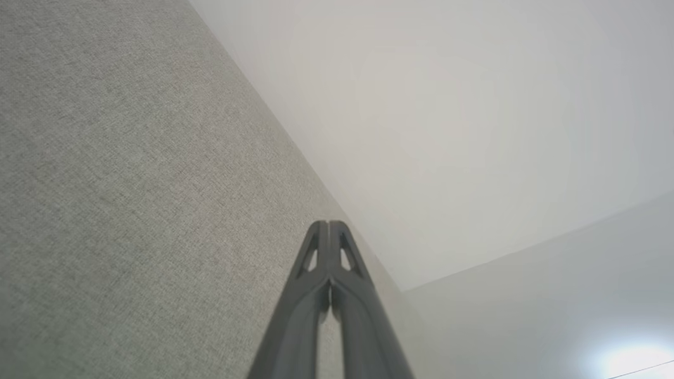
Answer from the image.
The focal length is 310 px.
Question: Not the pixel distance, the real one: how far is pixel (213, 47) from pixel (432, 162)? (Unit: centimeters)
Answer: Straight line: 46.8 centimeters.

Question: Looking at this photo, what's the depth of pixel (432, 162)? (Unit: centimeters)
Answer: It's 66.0 centimeters away.

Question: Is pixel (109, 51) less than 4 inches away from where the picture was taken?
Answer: No.

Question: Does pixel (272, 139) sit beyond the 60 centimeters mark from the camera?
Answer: No.

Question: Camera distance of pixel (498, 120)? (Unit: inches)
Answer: Approximately 23.8 inches.

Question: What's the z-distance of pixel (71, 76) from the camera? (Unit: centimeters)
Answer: Close to 18.8 centimeters.

